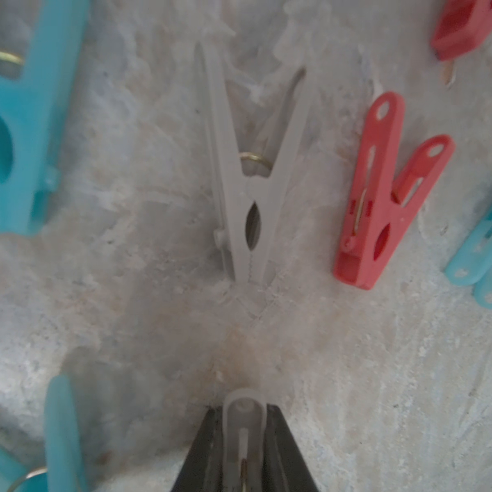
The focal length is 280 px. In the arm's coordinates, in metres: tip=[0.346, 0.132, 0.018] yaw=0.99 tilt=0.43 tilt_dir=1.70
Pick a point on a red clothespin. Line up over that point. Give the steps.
Red clothespin: at (383, 206)
Going straight down, the gripper lands at: (244, 418)
Error right in the picture ≈ 0.042 m
Error up in the picture ≈ 0.068 m
Picture right, in the arm's axes = (cos(yaw), sin(yaw)) = (cos(0.99), sin(0.99)) = (0.549, 0.836)
Picture up, in the arm's axes = (-sin(yaw), cos(yaw)) = (-0.836, 0.549)
Move = error right × picture right + error up × picture up = 0.042 × (0.549, 0.836) + 0.068 × (-0.836, 0.549) = (-0.034, 0.072) m
Target = tip + move = (0.346, 0.132) + (-0.034, 0.072) = (0.312, 0.204) m
Distance to move = √((-0.034)² + 0.072²) = 0.080 m
Lined up to begin with (within 0.02 m)? 0.080 ≥ 0.02, so no
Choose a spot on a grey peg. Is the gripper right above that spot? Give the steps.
Grey peg: at (250, 181)
Going straight down, the gripper lands at: (244, 418)
Error right in the picture ≈ -0.003 m
Error up in the picture ≈ 0.074 m
Picture right, in the arm's axes = (cos(yaw), sin(yaw)) = (cos(0.99), sin(0.99)) = (0.549, 0.836)
Picture up, in the arm's axes = (-sin(yaw), cos(yaw)) = (-0.836, 0.549)
Move = error right × picture right + error up × picture up = -0.003 × (0.549, 0.836) + 0.074 × (-0.836, 0.549) = (-0.064, 0.038) m
Target = tip + move = (0.346, 0.132) + (-0.064, 0.038) = (0.282, 0.170) m
Distance to move = √((-0.064)² + 0.038²) = 0.074 m
Lined up (within 0.02 m)? 0.074 ≥ 0.02, so no
